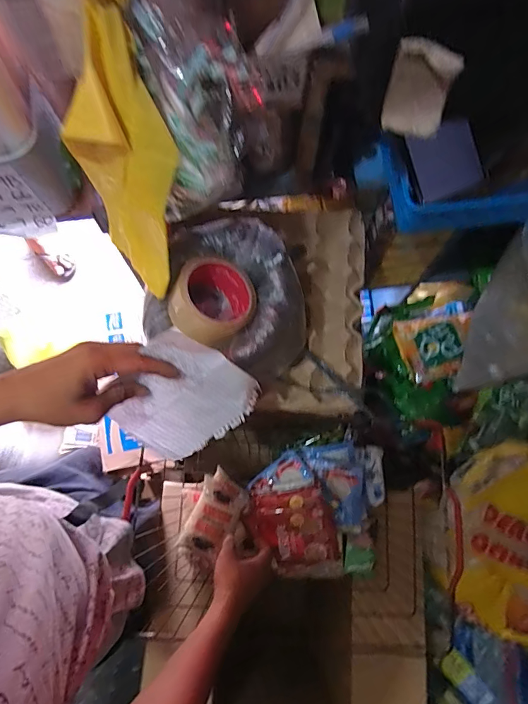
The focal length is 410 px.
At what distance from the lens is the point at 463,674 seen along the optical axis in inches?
37.50

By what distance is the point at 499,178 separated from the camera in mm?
519

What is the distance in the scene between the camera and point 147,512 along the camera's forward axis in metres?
0.678

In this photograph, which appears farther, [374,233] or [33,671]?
[374,233]

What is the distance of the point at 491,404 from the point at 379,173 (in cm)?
50.3

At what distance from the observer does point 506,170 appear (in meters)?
0.511

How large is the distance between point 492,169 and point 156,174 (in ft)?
1.315

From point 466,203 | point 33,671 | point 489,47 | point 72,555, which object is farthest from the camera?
point 466,203

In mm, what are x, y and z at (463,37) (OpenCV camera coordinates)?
(140, -218, 305)

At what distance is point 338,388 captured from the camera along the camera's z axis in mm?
543

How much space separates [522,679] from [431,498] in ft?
1.875

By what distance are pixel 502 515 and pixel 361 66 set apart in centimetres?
67.8

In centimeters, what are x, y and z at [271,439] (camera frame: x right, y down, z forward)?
(1.7, 22.0, 99.5)

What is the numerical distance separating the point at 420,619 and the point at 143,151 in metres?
0.710

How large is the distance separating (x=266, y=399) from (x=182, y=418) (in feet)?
0.442

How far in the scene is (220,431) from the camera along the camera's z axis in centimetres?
47.1

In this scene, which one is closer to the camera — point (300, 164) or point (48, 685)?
point (48, 685)

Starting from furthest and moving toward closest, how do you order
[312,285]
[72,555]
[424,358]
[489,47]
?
1. [424,358]
2. [312,285]
3. [72,555]
4. [489,47]

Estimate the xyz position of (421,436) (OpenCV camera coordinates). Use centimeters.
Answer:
(33.1, 18.1, 84.5)

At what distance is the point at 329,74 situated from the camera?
1.299 feet

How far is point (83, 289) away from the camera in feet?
5.104

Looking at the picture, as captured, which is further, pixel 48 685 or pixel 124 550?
pixel 124 550

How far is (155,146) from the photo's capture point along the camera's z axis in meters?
0.362
